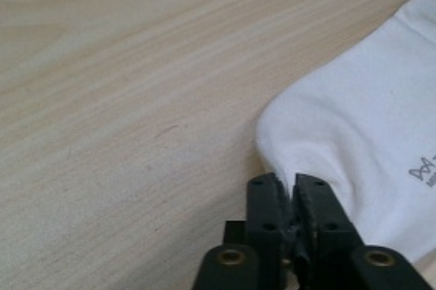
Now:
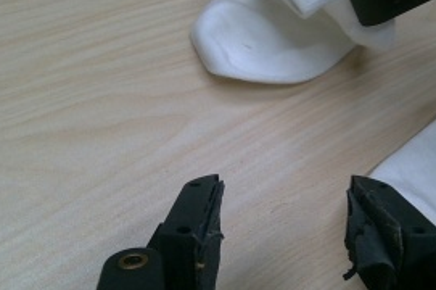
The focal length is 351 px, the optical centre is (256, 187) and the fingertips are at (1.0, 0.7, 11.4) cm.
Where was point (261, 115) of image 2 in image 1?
[158, 26]
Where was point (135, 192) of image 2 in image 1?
out of view
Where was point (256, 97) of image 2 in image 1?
[154, 7]
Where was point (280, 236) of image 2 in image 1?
[164, 163]
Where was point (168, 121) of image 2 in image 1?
[36, 32]
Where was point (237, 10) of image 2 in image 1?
out of view
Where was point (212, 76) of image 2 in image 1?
out of view
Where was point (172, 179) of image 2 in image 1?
[32, 100]
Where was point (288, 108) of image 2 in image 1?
[193, 19]
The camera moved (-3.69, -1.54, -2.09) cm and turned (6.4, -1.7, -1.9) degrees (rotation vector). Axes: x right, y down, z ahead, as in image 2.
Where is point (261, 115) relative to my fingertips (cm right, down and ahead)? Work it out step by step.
Same point in image 1: (158, 26)
Lens distortion: small
With the camera's turn undone = (158, 26) rotated by (-6.4, 1.7, 1.9) degrees = (178, 70)
Parallax in x = 178 − 261 = -83 px
Pixels from centre = 178 − 256 = -78 px
Depth = (focal length × move right − pixels from centre × move ahead) ÷ parallax = (351 × (-3.69) − (-78) × (-2.09)) ÷ (-83) = (-1295.19 − 163.02) ÷ (-83) = -1458.21 ÷ (-83) = 17.6 cm
Right of the camera = (x − centre x) × depth ÷ focal length = (261 − 256) × 17.6 ÷ 351 = 0.3 cm
Down from the camera = (y − centre y) × depth ÷ focal length = (115 − 187) × 17.6 ÷ 351 = -3.6 cm
From the fingertips = (right, down, depth) − fingertips = (0.3, -3.6, 17.6) − (1.0, 0.7, 11.4) = (-0.7, -4.3, 6.2) cm
Is that point where the fingertips would close? no
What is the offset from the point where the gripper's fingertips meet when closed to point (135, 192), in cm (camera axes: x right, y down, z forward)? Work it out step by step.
Same point in image 1: out of view, so can't triangulate
Estimated depth ≈ 13.7 cm
Right of the camera = (x − centre x) × depth ÷ focal length = (135 − 256) × 13.7 ÷ 351 = -4.7 cm
Down from the camera = (y − centre y) × depth ÷ focal length = (192 − 187) × 13.7 ÷ 351 = 0.2 cm
From the fingertips = (right, down, depth) − fingertips = (-4.7, 0.2, 13.7) − (1.0, 0.7, 11.4) = (-5.7, -0.5, 2.3) cm
Is that point where the fingertips would close? no
